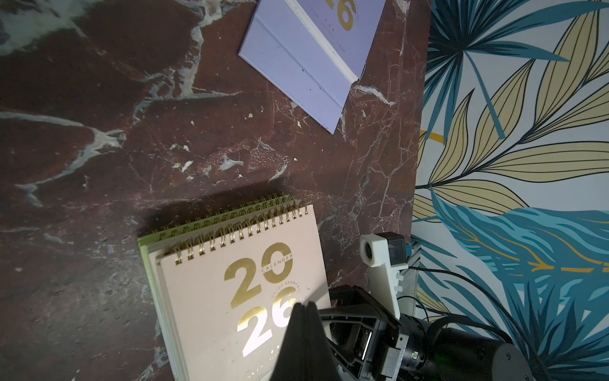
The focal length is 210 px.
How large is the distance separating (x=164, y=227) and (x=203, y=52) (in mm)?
147

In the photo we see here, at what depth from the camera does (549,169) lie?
0.405m

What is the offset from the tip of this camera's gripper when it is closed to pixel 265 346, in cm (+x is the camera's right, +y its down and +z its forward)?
(-3.9, 9.5, 11.7)

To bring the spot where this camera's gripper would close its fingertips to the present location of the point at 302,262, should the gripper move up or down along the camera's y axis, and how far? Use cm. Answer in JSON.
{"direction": "down", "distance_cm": 2.6}

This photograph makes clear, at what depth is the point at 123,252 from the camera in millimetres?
172

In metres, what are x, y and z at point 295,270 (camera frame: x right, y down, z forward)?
(-0.009, 0.083, 0.234)

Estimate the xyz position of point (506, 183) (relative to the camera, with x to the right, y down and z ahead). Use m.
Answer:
(0.435, -0.012, 0.456)

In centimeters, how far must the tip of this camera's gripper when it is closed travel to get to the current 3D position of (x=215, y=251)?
11.1

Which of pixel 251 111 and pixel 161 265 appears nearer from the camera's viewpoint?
pixel 161 265

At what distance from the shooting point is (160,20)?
0.162m

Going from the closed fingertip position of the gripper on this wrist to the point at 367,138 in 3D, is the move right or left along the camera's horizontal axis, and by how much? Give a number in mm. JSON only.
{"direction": "right", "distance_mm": 109}

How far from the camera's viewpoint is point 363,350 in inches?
8.67

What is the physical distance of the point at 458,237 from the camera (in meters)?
0.549

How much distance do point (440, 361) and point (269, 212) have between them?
238 millimetres

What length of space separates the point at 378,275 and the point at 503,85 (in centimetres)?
46.2

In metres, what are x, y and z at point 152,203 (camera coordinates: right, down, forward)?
(-0.127, 0.011, 0.179)

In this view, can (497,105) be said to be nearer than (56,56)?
No

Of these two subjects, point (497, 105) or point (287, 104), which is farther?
point (497, 105)

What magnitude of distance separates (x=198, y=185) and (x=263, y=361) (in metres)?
0.174

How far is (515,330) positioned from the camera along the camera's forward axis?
498 mm

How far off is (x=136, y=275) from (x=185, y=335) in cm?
6.4

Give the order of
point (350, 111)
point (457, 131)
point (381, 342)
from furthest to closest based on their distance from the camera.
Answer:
1. point (457, 131)
2. point (350, 111)
3. point (381, 342)

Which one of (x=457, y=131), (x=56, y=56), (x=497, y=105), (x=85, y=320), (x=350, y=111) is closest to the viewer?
(x=56, y=56)

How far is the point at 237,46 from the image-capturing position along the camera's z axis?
0.202m

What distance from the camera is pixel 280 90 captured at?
24.1 centimetres

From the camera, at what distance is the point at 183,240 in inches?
6.81

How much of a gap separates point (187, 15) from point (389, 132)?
35.1 centimetres
